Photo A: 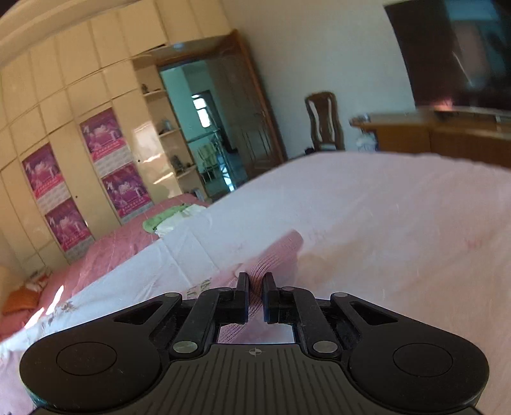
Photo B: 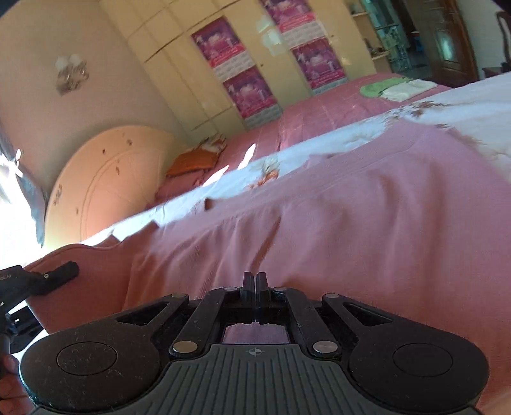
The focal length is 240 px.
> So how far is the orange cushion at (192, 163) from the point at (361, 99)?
Looks like 1.19 m.
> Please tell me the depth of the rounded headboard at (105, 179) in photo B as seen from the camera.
The rounded headboard at (105, 179) in photo B sits about 1.25 m away.
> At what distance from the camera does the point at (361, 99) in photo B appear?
Depth: 1.10 m.
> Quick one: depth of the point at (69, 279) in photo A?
Approximately 1.28 m.
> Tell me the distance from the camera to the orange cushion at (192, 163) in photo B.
I'd say 1.65 m.
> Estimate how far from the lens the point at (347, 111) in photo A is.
Close to 1.78 m.
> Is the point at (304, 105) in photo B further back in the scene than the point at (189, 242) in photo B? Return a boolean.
True
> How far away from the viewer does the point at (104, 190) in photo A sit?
Depth: 2.00 m.
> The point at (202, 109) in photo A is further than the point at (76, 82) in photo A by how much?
Roughly 2.28 m farther from the camera.
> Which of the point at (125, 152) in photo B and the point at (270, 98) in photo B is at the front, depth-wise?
It looks like the point at (125, 152) in photo B is nearer.
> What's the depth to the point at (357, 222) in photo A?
0.24 m or so.
